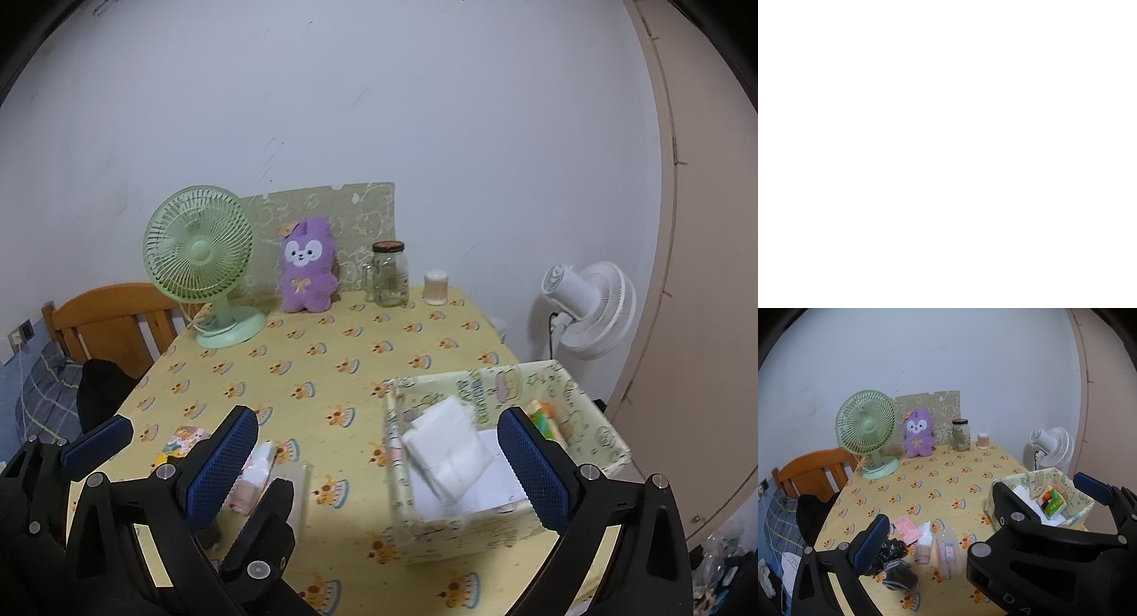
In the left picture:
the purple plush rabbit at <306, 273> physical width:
5 in.
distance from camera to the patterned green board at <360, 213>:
27 in.
